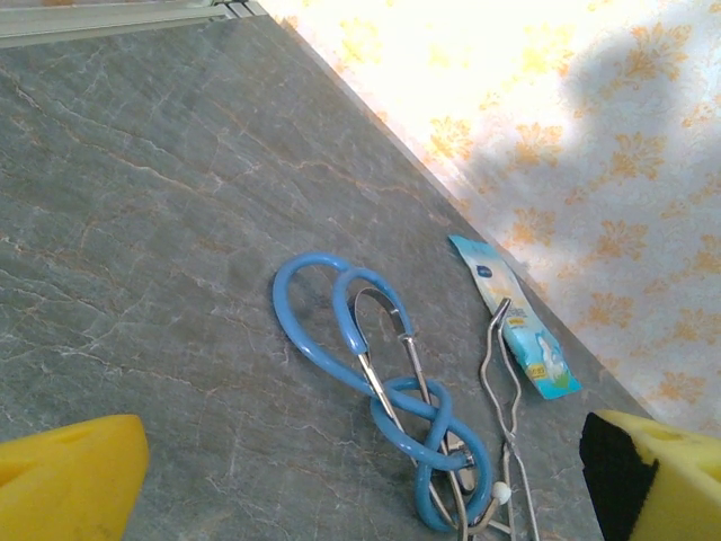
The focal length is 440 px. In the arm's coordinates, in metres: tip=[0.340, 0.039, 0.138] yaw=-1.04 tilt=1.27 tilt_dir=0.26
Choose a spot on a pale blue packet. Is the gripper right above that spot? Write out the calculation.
Pale blue packet: at (517, 327)
Spot straight below the gripper: (150, 531)
Error right in the picture ≈ 0.268 m
Error up in the picture ≈ 0.193 m
Picture right, in the arm's axes = (cos(yaw), sin(yaw)) = (cos(-1.04), sin(-1.04)) = (0.506, -0.862)
Picture up, in the arm's axes = (-sin(yaw), cos(yaw)) = (0.862, 0.506)
Move = error right * picture right + error up * picture up = 0.268 * (0.506, -0.862) + 0.193 * (0.862, 0.506) = (0.302, -0.133) m
New position = tip + move = (0.340, 0.039) + (0.302, -0.133) = (0.642, -0.094) m
Length of the move = sqrt(0.302^2 + (-0.133)^2) = 0.330 m
Lined up (within 0.02 m)? 0.330 >= 0.02, so no
